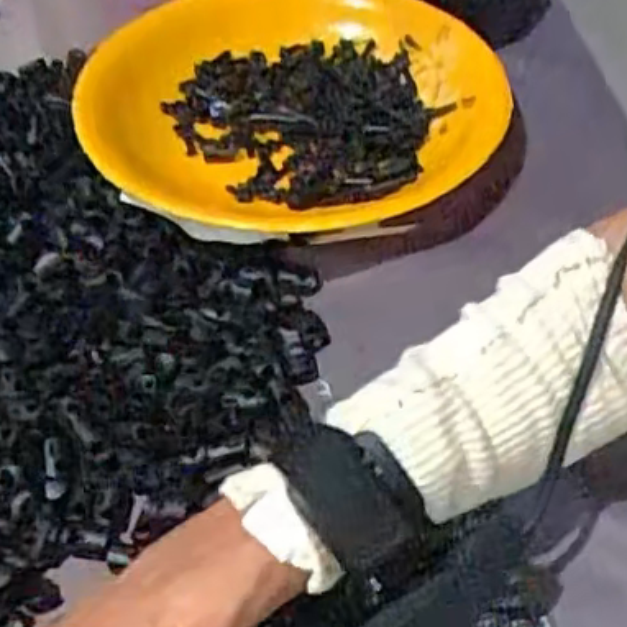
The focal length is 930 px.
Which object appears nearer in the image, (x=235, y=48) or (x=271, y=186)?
(x=271, y=186)

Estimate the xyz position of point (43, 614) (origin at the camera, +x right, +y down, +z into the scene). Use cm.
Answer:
(-11.3, 12.6, 38.7)

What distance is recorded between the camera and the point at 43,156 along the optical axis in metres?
0.558

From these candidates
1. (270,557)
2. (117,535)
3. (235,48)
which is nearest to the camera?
(270,557)

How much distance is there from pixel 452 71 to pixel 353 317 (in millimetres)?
189

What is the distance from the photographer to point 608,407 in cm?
33.4

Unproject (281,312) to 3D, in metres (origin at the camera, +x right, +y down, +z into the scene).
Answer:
(-0.016, 0.000, 0.481)

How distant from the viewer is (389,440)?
0.309 meters

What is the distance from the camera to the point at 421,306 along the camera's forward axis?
0.494 metres

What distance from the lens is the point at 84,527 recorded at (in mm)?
405

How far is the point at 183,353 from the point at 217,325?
2.7 cm

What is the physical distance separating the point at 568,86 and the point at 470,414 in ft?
1.071

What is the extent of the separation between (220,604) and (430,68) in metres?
0.405

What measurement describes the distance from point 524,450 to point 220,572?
114 mm

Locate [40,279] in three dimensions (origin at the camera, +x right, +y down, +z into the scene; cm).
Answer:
(-14.2, -1.7, 49.2)

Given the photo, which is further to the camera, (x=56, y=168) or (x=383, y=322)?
(x=56, y=168)

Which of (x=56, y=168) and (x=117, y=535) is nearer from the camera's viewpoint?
(x=117, y=535)

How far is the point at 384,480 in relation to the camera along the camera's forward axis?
1.005 feet

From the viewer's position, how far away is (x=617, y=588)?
0.359 m

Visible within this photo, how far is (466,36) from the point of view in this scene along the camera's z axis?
584 mm

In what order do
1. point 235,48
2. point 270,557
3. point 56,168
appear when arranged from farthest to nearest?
point 235,48 > point 56,168 > point 270,557

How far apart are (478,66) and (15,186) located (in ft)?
0.922

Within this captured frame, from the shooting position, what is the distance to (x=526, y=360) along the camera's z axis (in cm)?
32.2
